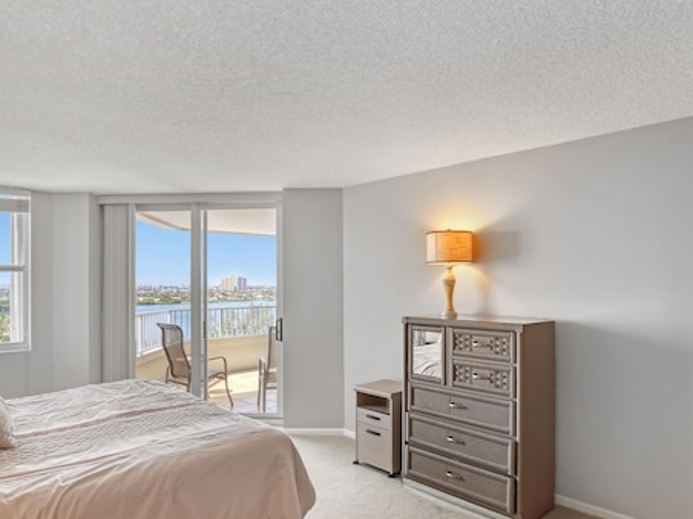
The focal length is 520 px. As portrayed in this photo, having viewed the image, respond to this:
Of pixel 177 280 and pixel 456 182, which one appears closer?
pixel 456 182

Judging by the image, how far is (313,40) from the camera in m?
2.05

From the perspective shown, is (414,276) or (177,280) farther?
(177,280)

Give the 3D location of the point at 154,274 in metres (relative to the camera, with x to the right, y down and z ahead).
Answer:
(-2.14, 0.17, 5.65)

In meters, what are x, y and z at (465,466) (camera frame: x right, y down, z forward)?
(0.80, 1.41, 3.62)

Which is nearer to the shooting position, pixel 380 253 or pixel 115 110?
pixel 115 110

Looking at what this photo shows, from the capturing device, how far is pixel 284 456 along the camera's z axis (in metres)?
2.81

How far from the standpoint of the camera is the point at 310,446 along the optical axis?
4841 mm

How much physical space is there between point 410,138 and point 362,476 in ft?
8.58

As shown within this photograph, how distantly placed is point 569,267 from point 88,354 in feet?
15.5

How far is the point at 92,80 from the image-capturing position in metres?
2.40

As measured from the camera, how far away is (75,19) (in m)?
1.82

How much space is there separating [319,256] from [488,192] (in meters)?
1.85

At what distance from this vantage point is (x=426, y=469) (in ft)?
12.6

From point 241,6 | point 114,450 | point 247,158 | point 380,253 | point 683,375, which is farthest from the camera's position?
point 380,253

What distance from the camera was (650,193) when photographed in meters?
3.35

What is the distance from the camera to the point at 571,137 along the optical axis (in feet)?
11.7

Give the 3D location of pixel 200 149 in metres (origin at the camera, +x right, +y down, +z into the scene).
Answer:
(-1.06, -0.80, 3.70)

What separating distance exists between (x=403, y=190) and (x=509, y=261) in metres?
1.21

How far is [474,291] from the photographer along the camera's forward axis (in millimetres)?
4237

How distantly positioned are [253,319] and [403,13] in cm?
424

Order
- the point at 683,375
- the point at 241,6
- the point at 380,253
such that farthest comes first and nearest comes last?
the point at 380,253 > the point at 683,375 > the point at 241,6

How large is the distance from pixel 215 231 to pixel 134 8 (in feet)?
13.1
